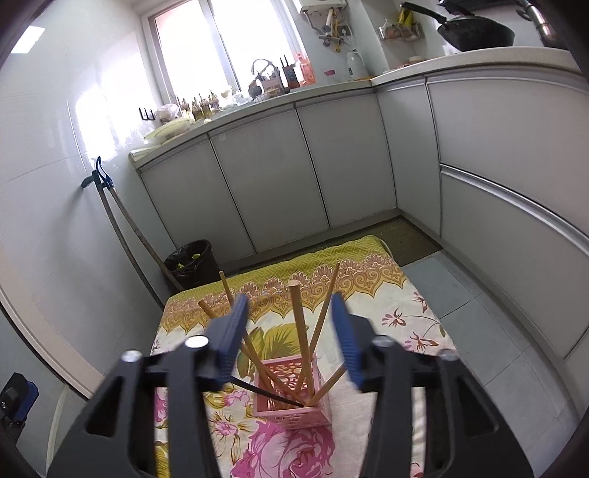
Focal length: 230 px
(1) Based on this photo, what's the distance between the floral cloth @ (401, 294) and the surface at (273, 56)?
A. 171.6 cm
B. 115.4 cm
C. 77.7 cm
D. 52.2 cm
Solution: A. 171.6 cm
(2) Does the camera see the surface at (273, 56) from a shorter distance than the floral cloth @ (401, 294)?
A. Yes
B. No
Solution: B. No
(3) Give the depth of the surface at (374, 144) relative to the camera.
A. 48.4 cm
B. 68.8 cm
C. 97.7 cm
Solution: C. 97.7 cm
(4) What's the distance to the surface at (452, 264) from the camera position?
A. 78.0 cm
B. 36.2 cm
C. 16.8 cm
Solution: A. 78.0 cm
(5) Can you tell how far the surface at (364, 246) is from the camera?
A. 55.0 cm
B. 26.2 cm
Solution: A. 55.0 cm
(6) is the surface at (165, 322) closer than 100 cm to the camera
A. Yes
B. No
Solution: A. Yes
